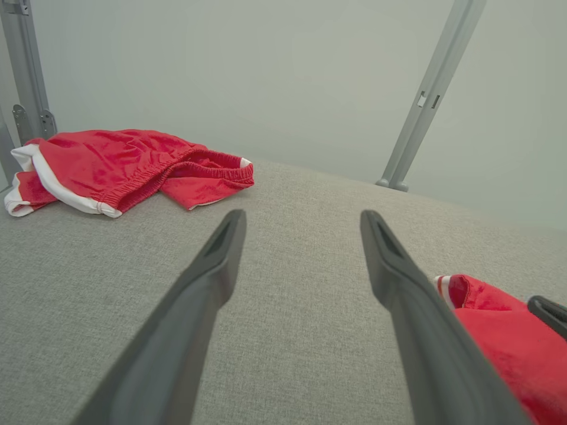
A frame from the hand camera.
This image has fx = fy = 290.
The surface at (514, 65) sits fifty-eight centimetres from the camera.
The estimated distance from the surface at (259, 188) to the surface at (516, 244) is thirty-nine centimetres.
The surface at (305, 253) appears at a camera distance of thirty-one centimetres.
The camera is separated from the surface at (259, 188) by forty centimetres.
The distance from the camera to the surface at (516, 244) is forty-one centimetres.
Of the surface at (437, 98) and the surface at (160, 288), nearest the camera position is the surface at (160, 288).
